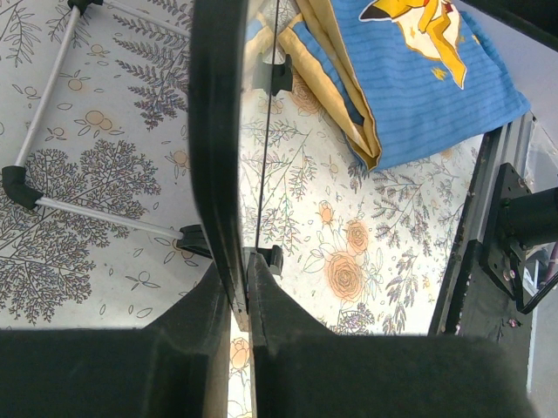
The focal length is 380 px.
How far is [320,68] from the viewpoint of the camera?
34.8cm

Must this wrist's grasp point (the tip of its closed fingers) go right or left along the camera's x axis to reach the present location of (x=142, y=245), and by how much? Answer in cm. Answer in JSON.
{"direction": "left", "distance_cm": 6.8}

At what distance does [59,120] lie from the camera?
213 mm

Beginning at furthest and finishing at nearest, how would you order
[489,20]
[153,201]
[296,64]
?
[489,20], [296,64], [153,201]

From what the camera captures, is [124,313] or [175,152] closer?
[124,313]

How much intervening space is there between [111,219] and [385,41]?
35.9 cm

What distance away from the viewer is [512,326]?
1.432 ft

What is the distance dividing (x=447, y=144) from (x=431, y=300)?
0.199m

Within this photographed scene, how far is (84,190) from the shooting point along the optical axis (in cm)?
21.0

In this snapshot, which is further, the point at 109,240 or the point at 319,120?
the point at 319,120

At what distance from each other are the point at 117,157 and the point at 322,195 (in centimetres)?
17.2

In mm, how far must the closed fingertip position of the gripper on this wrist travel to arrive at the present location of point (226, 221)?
82

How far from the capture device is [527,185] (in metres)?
0.584

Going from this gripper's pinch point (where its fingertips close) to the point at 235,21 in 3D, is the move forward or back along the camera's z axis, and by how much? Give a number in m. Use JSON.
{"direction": "back", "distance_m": 0.095}

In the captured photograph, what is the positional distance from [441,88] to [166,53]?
1.239 ft

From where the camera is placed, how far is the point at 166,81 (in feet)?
0.874

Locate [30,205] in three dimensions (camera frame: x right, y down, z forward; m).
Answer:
(-0.131, -0.002, 0.185)

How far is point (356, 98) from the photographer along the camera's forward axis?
0.356 metres

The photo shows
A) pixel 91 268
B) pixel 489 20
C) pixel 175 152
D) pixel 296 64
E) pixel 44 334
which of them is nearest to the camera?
pixel 44 334

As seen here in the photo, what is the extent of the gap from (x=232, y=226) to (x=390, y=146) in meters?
0.321

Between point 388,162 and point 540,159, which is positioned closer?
point 388,162

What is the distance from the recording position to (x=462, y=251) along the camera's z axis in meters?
0.436

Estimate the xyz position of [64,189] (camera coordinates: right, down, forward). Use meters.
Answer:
(-0.123, -0.011, 0.204)

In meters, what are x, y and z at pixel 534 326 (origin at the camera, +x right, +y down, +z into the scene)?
(0.306, 0.141, 0.474)

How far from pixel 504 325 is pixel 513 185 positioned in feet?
0.674

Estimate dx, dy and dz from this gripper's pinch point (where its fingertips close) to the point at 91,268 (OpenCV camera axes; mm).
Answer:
(-89, 13, 51)

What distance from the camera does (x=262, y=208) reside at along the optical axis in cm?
28.5
